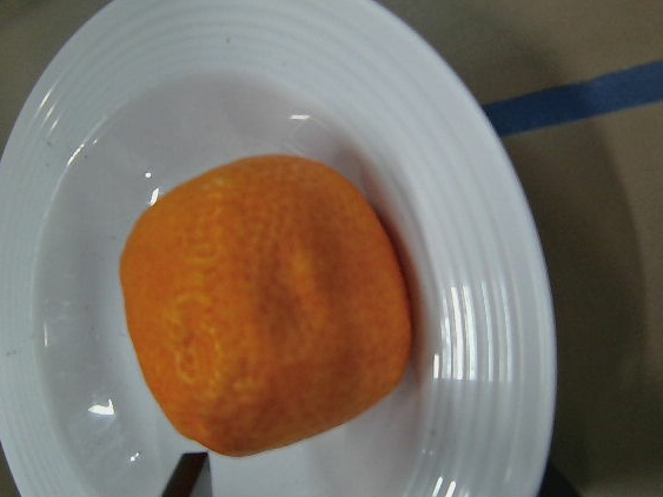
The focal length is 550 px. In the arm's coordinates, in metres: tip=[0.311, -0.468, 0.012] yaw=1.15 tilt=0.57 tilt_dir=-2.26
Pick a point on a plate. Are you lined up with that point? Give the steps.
Plate: pixel (181, 81)
Going straight down, the gripper lands at: (357, 466)
Error right in the picture ≈ -0.052 m
Error up in the picture ≈ 0.120 m
Picture right, in the arm's axes = (cos(yaw), sin(yaw)) = (cos(1.15), sin(1.15)) = (0.408, 0.913)
Picture up, in the arm's axes = (-sin(yaw), cos(yaw)) = (-0.913, 0.408)
Move = error right × picture right + error up × picture up = -0.052 × (0.408, 0.913) + 0.120 × (-0.913, 0.408) = (-0.131, 0.001) m
New position = tip + move = (0.311, -0.468) + (-0.131, 0.001) = (0.180, -0.467) m
Distance to move = √((-0.131)² + 0.001²) = 0.131 m
Lined up (within 0.02 m)? 0.131 ≥ 0.02, so no
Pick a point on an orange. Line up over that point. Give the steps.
Orange: pixel (265, 296)
Going straight down, the gripper lands at: (357, 466)
Error right in the picture ≈ 0.009 m (measured in the arm's xy plane; from this camera angle, the point appears left of the landing spot)
Error up in the picture ≈ 0.051 m
Picture right, in the arm's axes = (cos(yaw), sin(yaw)) = (cos(1.15), sin(1.15)) = (0.408, 0.913)
Picture up, in the arm's axes = (-sin(yaw), cos(yaw)) = (-0.913, 0.408)
Move = error right × picture right + error up × picture up = 0.009 × (0.408, 0.913) + 0.051 × (-0.913, 0.408) = (-0.043, 0.029) m
New position = tip + move = (0.311, -0.468) + (-0.043, 0.029) = (0.268, -0.439) m
Distance to move = √((-0.043)² + 0.029²) = 0.052 m
Lined up before moving (within 0.02 m)? 0.052 ≥ 0.02, so no
